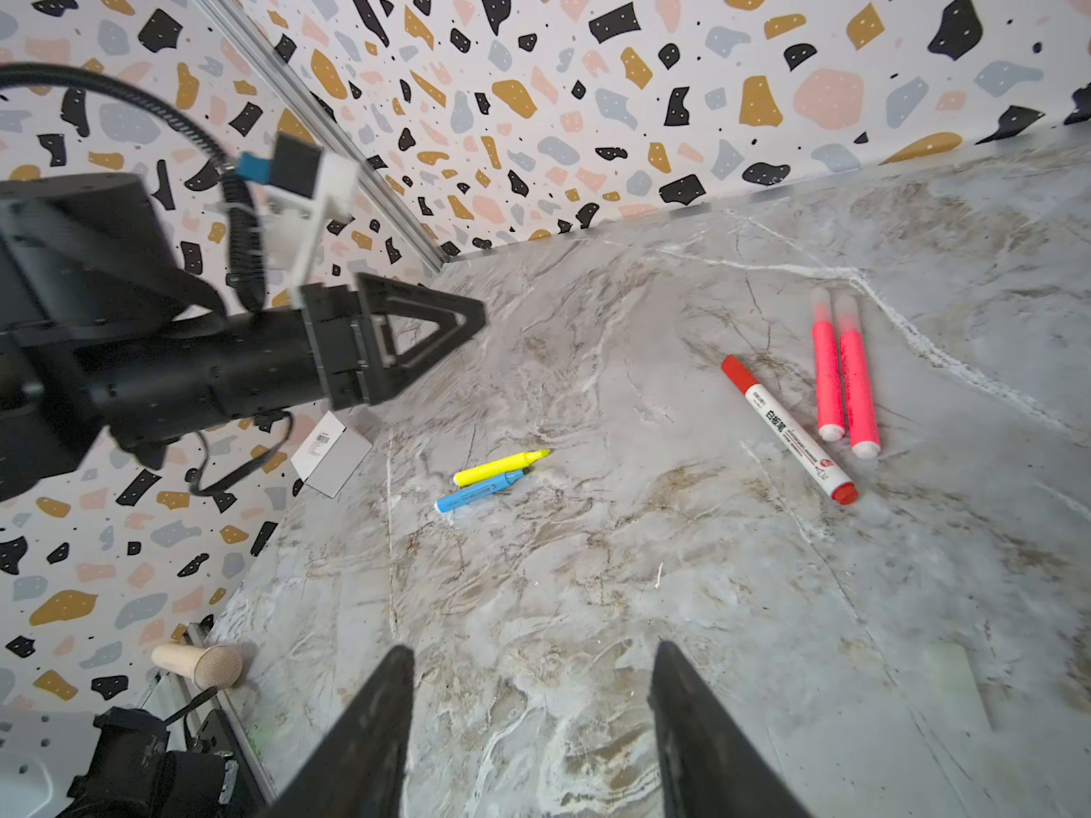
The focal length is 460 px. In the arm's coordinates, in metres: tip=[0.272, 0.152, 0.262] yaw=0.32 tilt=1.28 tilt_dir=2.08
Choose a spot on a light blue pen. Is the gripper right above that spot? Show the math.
Light blue pen: pixel (503, 481)
Going straight down, the gripper lands at: (779, 800)
Offset right in the image ≈ -0.181 m
Offset up in the image ≈ 0.248 m
Image right, in the arm's axes = (cos(yaw), sin(yaw)) = (cos(0.32), sin(0.32)) = (0.949, 0.315)
Image up, in the arm's axes = (-sin(yaw), cos(yaw)) = (-0.315, 0.949)
Move = offset right × image right + offset up × image up = -0.181 × (0.949, 0.315) + 0.248 × (-0.315, 0.949) = (-0.250, 0.178) m
Goal = tip + move = (0.272, 0.152) + (-0.250, 0.178) = (0.022, 0.330) m
Length of the move = √((-0.250)² + 0.178²) = 0.307 m
Lined up (within 0.02 m)? 0.307 ≥ 0.02, so no
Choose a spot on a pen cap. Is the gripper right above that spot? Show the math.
Pen cap: pixel (844, 305)
Going straight down, the gripper lands at: (779, 800)
Offset right in the image ≈ 0.154 m
Offset up in the image ≈ 0.288 m
Image right, in the arm's axes = (cos(yaw), sin(yaw)) = (cos(0.32), sin(0.32)) = (0.949, 0.315)
Image up, in the arm's axes = (-sin(yaw), cos(yaw)) = (-0.315, 0.949)
Move = offset right × image right + offset up × image up = 0.154 × (0.949, 0.315) + 0.288 × (-0.315, 0.949) = (0.055, 0.322) m
Goal = tip + move = (0.272, 0.152) + (0.055, 0.322) = (0.327, 0.474) m
Length of the move = √(0.055² + 0.322²) = 0.327 m
Lined up (within 0.02 m)? 0.327 ≥ 0.02, so no
